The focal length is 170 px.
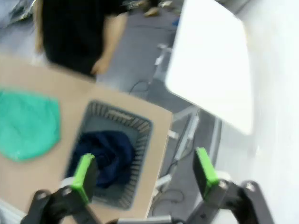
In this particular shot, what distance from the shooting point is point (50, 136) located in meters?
0.53

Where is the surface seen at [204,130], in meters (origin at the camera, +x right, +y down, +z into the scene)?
(0.619, 0.203, 1.880)

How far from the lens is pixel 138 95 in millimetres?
1713

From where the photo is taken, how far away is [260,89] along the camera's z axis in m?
1.54

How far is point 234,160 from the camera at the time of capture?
1.54 meters

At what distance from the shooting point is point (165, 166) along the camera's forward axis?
161.0 centimetres

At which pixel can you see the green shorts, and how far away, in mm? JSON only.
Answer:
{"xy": [25, 124], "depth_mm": 494}

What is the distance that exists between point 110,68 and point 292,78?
175.7cm

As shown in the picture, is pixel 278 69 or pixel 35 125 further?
pixel 278 69

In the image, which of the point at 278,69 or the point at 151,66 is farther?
the point at 151,66

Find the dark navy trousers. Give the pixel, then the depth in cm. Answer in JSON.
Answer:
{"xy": [104, 155], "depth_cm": 46.1}

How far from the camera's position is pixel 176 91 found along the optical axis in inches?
31.16

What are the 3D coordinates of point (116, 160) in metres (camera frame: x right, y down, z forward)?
(-0.090, 0.133, 0.456)

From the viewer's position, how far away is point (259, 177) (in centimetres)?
115.5

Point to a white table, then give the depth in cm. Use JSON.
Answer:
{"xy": [211, 61], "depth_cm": 95.3}

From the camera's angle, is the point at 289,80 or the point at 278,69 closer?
the point at 289,80

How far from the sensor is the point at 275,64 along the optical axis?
141.9cm

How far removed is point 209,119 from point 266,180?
3.294 ft

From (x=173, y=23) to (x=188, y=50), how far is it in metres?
1.56

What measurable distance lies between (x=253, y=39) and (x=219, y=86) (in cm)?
162.2
